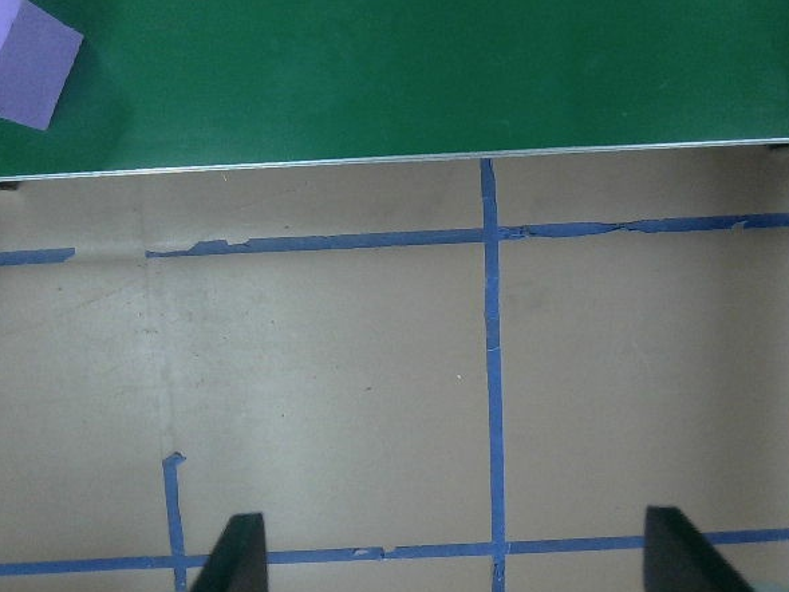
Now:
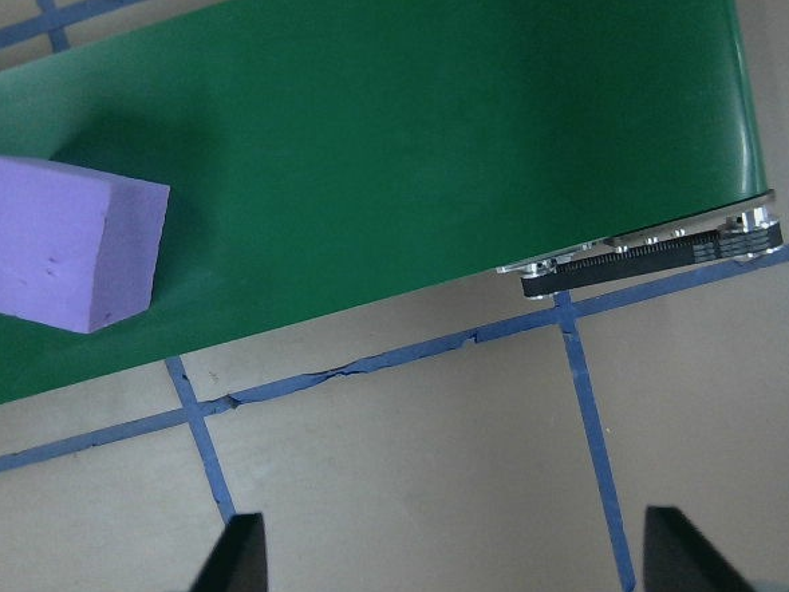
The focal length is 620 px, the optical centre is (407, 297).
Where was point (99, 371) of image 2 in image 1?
[501, 145]
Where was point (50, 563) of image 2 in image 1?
[319, 342]
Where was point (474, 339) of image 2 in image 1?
[743, 224]
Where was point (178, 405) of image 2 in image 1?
[481, 224]
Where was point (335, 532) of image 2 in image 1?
[578, 368]
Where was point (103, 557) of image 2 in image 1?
[369, 347]
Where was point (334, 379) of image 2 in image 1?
[618, 232]
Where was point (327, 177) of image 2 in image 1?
[728, 32]
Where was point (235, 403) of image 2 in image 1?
[529, 234]
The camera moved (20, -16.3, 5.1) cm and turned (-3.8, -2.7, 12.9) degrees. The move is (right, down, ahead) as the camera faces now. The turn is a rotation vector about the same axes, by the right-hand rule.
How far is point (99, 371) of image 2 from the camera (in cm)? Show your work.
Same point in image 1: (501, 145)
Lens distortion: small
Corrected for the turn = (501, 145) rotated by (3.8, 2.7, -12.9) degrees = (491, 79)
Shift in x = 491 - 99 = 392 px
Pixels from centre = 491 - 407 = 84 px
Depth = (focal length * move right - pixels from centre * move ahead) / shift = (620 * 20 - 84 * 5.1) / 392 = (12400 - 428.4) / 392 = 11971.6 / 392 = 30.5 cm
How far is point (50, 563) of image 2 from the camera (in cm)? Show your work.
Same point in image 1: (319, 342)
Lens distortion: small
Corrected for the turn = (319, 342) rotated by (3.8, 2.7, -12.9) degrees = (356, 316)
Shift in x = 356 - 50 = 306 px
Pixels from centre = 356 - 407 = -51 px
Depth = (focal length * move right - pixels from centre * move ahead) / shift = (620 * 20 - (-51) * 5.1) / 306 = (12400 - (-260.1)) / 306 = 12660.1 / 306 = 41.4 cm
